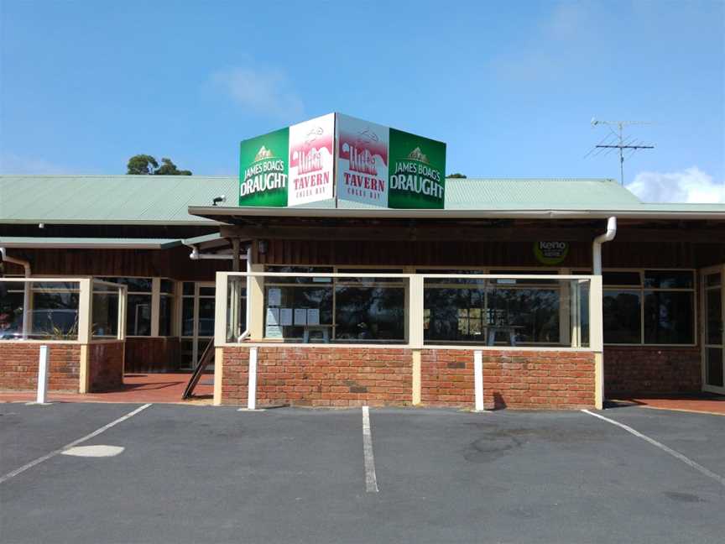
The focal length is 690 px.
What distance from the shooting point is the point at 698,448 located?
320 inches

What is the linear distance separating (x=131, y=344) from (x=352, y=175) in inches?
271

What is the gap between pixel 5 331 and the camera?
12266 millimetres

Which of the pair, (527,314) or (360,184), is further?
(360,184)

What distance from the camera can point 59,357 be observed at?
1207 cm

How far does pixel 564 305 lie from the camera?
11.1 meters

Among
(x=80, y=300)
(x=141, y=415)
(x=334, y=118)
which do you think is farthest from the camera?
(x=334, y=118)

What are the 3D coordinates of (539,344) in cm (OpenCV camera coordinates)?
(280, 115, 1084)

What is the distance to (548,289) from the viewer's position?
11.3 metres

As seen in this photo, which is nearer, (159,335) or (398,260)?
(398,260)

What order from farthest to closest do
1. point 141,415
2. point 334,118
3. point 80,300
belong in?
point 334,118 > point 80,300 > point 141,415

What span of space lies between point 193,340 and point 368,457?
11411 millimetres

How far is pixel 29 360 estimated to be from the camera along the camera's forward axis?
39.7 feet

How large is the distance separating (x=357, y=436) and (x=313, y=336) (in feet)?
9.47

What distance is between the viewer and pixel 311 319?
36.6 feet

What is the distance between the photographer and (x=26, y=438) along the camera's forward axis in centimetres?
828

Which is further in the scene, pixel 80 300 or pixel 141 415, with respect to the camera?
pixel 80 300

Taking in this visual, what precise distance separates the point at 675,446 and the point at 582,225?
5008 millimetres

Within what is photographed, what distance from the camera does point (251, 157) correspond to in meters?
17.1

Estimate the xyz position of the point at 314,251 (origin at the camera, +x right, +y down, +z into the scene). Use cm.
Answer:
(-97, -41, 1385)

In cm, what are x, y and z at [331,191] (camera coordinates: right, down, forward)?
(-72, -182, 1562)

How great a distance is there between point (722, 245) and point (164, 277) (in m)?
12.6

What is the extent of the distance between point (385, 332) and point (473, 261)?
3795 mm
